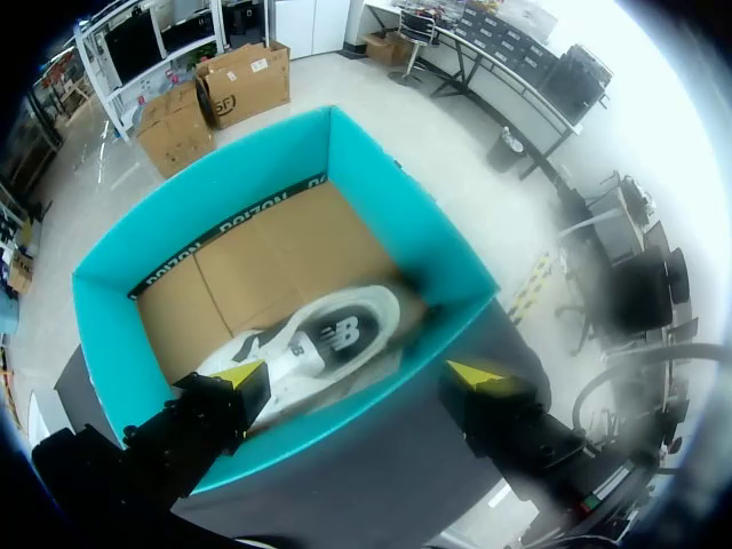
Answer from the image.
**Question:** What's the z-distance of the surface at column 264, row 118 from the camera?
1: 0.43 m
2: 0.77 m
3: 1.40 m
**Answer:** 3: 1.40 m

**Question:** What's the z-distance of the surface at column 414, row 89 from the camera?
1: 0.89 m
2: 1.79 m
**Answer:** 2: 1.79 m

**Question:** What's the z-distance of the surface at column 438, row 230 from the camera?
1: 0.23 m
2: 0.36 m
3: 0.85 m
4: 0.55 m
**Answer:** 1: 0.23 m

